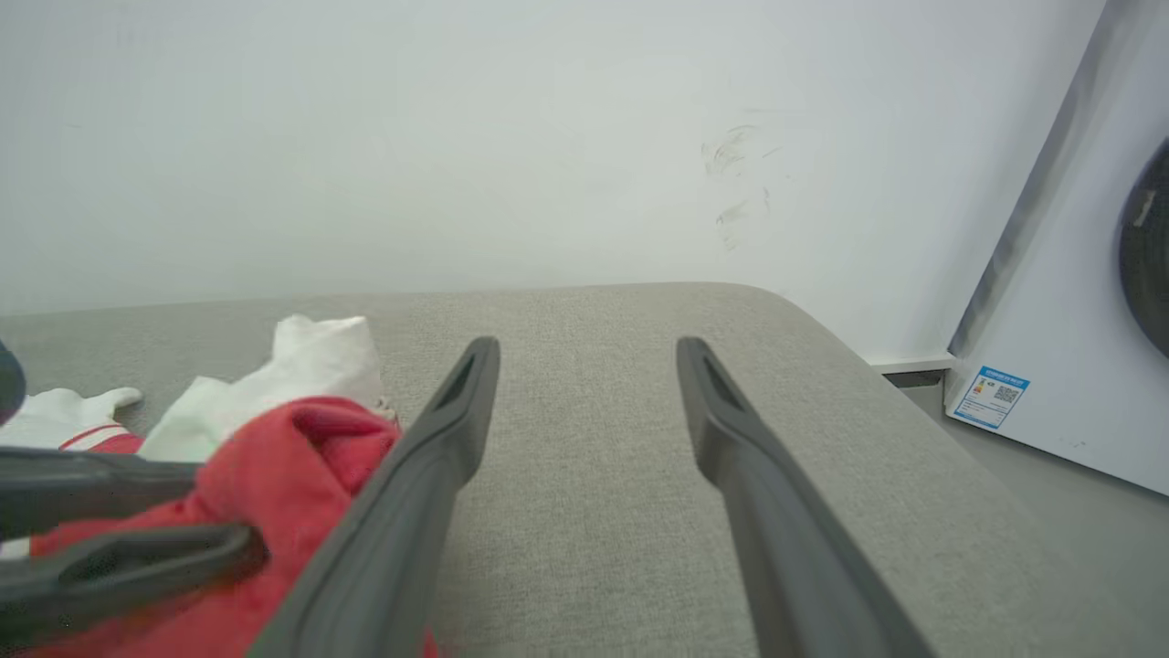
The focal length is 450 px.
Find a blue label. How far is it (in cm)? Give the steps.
Location: (991, 397)
Endpoints: (967, 422), (1003, 373)
Span in pixels = √((1003 - 967)² + (422 - 373)²) = 61 px
Actual span ≈ 11.3 cm
Depth = focal length · actual span / span in pixels = 450 · 11.3 / 61 = 83.4 cm
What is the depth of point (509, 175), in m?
0.601
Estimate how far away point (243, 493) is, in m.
0.095
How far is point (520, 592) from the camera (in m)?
0.195
